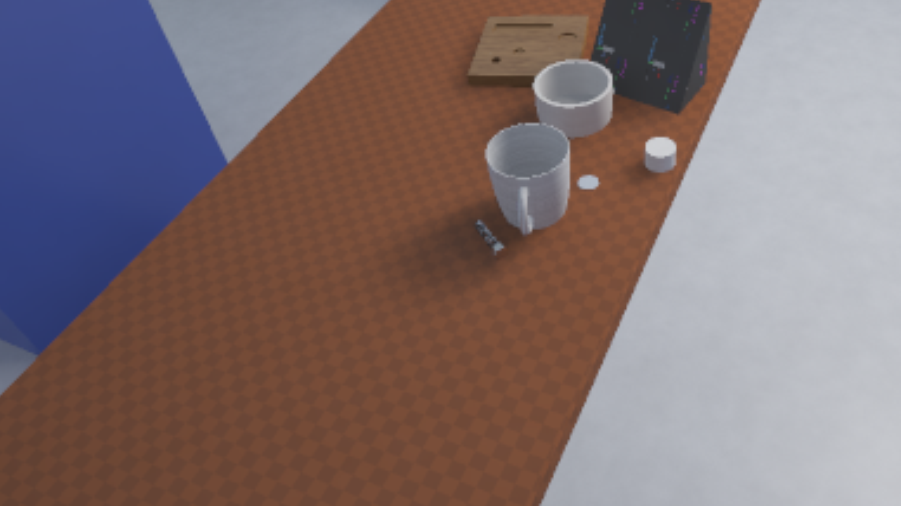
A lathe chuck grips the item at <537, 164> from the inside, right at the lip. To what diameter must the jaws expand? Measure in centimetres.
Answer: 8 cm.
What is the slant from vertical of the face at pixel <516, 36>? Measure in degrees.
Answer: 87 degrees.
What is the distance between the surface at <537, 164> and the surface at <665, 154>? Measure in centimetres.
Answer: 14 cm.
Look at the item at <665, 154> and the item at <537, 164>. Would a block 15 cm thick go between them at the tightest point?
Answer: No.
